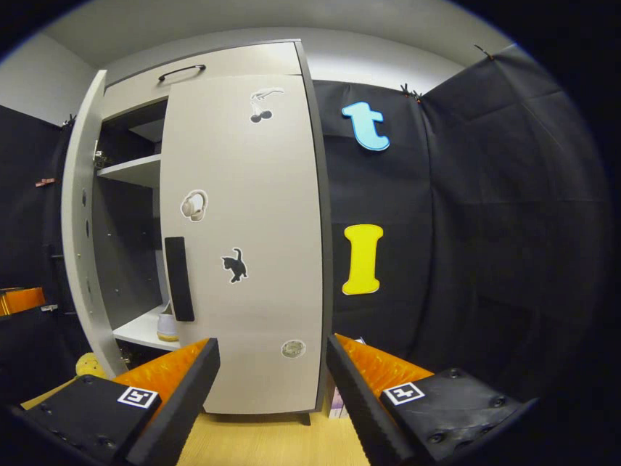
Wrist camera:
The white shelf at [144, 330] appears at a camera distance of 412 millimetres.
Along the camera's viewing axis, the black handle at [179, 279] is 320 millimetres out.
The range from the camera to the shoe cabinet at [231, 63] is 345 millimetres.
